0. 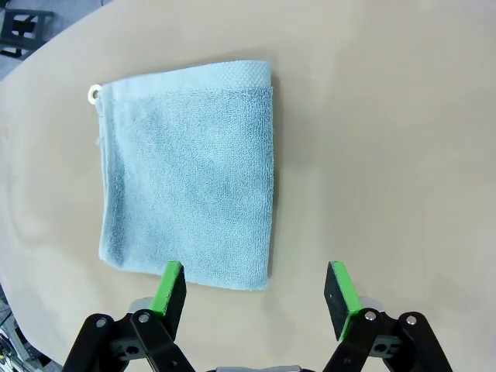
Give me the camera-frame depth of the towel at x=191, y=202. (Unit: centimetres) 24.6
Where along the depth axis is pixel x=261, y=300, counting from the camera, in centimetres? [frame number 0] 24.8
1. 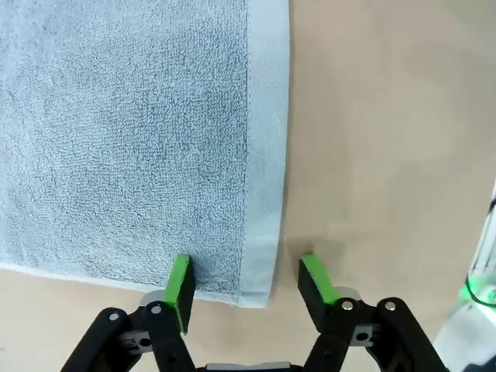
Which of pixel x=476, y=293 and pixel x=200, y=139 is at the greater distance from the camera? pixel x=476, y=293
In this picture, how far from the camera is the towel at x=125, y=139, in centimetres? 12.9
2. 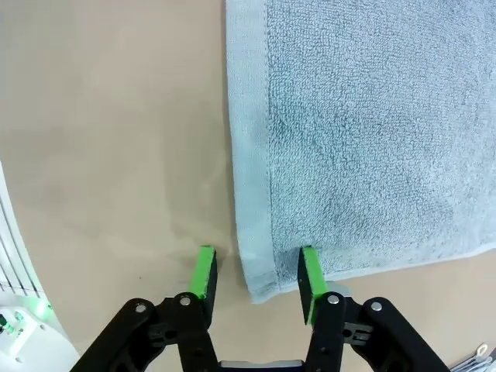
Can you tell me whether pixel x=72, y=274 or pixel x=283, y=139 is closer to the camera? pixel x=283, y=139
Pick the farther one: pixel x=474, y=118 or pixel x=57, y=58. pixel x=474, y=118
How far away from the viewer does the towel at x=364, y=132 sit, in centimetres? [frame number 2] 13.4
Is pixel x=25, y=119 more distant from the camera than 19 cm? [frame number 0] yes
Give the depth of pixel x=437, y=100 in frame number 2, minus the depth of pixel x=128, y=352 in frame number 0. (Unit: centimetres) 4.1
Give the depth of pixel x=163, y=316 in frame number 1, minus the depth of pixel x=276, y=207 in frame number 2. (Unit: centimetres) -5.2
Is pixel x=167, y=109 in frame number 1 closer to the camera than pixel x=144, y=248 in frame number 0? yes
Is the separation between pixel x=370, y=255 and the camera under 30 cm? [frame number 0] yes
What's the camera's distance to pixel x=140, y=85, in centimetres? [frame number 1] 12.1
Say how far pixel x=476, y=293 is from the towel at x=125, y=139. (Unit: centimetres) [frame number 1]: 48.1
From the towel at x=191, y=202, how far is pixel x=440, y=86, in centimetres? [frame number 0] 22.8
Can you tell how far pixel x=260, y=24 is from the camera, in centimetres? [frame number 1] 11.0
